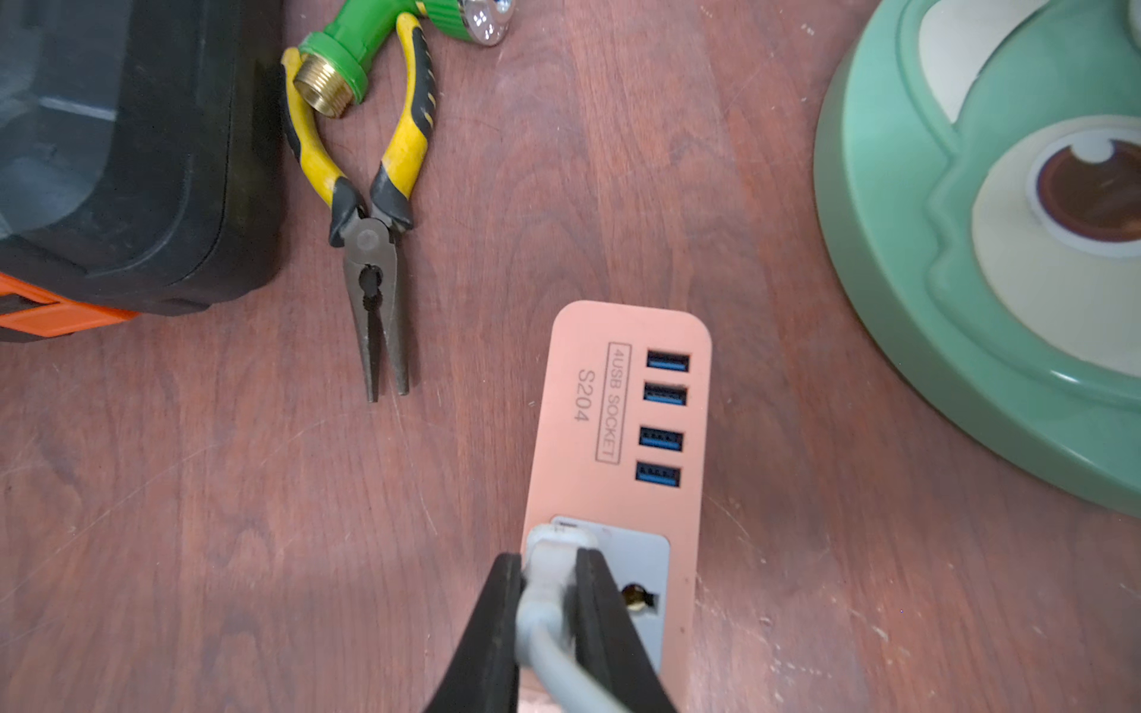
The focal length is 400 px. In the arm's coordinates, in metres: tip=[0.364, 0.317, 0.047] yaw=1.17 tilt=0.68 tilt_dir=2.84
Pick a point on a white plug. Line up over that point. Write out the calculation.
White plug: at (547, 593)
Where the gripper would land: (556, 579)
Gap right in the picture: about -0.001 m
Gap up in the picture: about 0.002 m
Picture right, in the arm's axes = (cos(yaw), sin(yaw)) = (cos(1.17), sin(1.17)) = (0.390, 0.921)
Picture up, in the arm's axes = (-sin(yaw), cos(yaw)) = (-0.921, 0.390)
Move = gap right * picture right + gap up * picture up = -0.001 * (0.390, 0.921) + 0.002 * (-0.921, 0.390) = (-0.002, 0.000) m
New position = tip + move = (0.364, 0.317) + (-0.002, 0.000) = (0.362, 0.317) m
Distance to move = sqrt((-0.002)^2 + 0.000^2) = 0.002 m
Lined up to begin with (within 0.02 m)? 0.002 < 0.02, so yes
